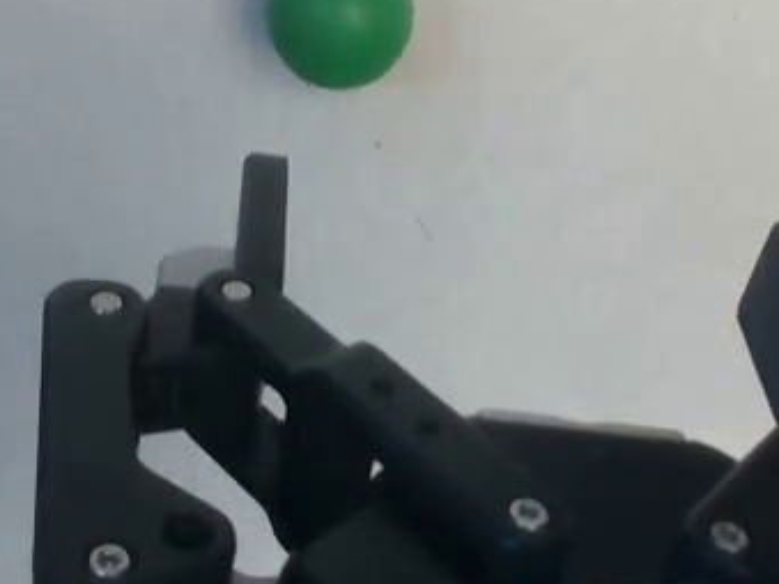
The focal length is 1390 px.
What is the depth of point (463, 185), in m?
0.464
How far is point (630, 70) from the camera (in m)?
0.436
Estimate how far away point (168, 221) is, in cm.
47.8
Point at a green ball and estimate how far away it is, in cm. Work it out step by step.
Pixel: (341, 5)
Endpoints: (263, 8), (414, 8)
Apparent size = 414 - 263 = 151 px
Real size ≈ 4.3 cm
Distance from the camera = focal length × real size / apparent size = 1390 × 4.3 / 151 = 39.6 cm
